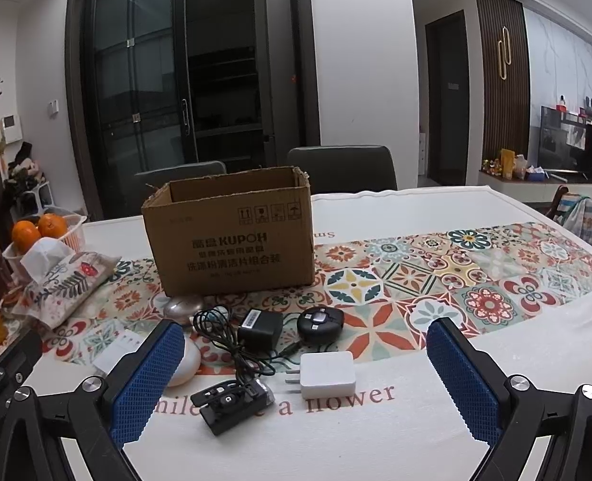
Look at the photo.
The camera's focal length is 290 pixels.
Measured from the camera, the spot at x=427, y=189 is 3 ft away.
Along the camera's viewing axis, the spot at x=481, y=126 is 7 ft out.
From the lens, the spot at x=102, y=194 is about 6 ft away.
From the camera's viewpoint, the farther of the spot at x=95, y=102 and the spot at x=228, y=478 is the spot at x=95, y=102.
In the comparison between the spot at x=135, y=142 and the spot at x=528, y=86, the closer to the camera is the spot at x=135, y=142.
From the spot at x=427, y=189 to the spot at x=481, y=126 it is 7 ft.
